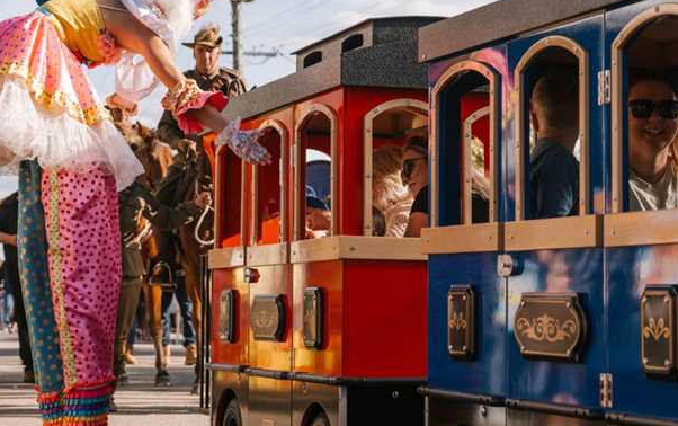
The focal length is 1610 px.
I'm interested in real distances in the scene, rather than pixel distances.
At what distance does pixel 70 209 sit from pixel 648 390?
2.83 meters

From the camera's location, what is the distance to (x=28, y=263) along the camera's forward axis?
22.8 ft

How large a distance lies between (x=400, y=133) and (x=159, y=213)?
5.81 meters

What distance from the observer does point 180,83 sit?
6945 millimetres

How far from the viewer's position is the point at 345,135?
7316mm

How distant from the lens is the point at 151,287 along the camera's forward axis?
16.3 m

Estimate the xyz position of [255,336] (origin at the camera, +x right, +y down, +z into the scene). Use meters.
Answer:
(-0.43, 0.63, 8.27)

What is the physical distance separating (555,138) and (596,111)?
581 millimetres

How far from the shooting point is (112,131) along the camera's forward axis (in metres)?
6.91

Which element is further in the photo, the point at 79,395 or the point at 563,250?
the point at 79,395

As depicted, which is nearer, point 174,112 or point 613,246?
point 613,246

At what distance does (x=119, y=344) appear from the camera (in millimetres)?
13660

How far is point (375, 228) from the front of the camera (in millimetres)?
7553

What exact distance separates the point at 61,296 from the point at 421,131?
6.59 ft

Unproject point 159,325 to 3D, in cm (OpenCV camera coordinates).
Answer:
(-179, 112, 1605)

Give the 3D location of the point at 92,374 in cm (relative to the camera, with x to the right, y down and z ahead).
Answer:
(-104, 68, 681)

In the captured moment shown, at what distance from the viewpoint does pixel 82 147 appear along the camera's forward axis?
6.75 m

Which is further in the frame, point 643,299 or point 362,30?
point 362,30

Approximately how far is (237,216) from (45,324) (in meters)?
2.50

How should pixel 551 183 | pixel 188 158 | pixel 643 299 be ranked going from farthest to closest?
1. pixel 188 158
2. pixel 551 183
3. pixel 643 299

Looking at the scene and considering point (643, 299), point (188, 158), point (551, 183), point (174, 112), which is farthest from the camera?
point (188, 158)

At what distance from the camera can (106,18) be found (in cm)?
705

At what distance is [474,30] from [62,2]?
1.91 meters
